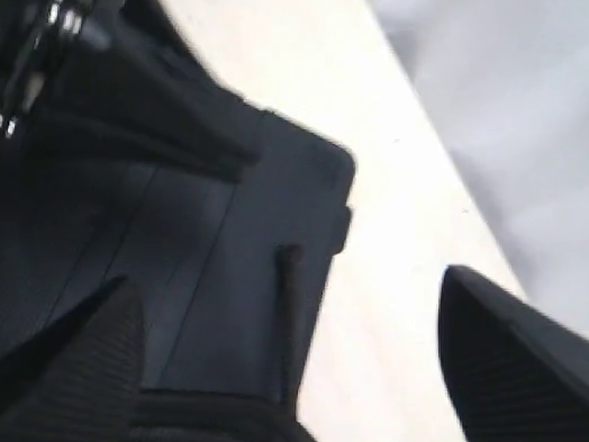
Operator: Depth reading at the point at x=82, y=210?
Robot: 23.4 cm
Operator: How much distance separates the camera from the point at x=68, y=123?
Robot: 15.7 cm
Operator: How much is the distance from the point at x=82, y=210 to the point at x=351, y=378?
Robot: 18.3 cm
Operator: The point at x=206, y=219 vs the point at x=351, y=378, which is nearer the lens?
Robot: the point at x=206, y=219
Operator: Quick one: the point at x=388, y=210 or the point at x=290, y=306, which is farther out from the camera?
Robot: the point at x=388, y=210
Operator: Work out how far the point at x=459, y=339 is from the camera's viewpoint.
Robot: 11.4 cm
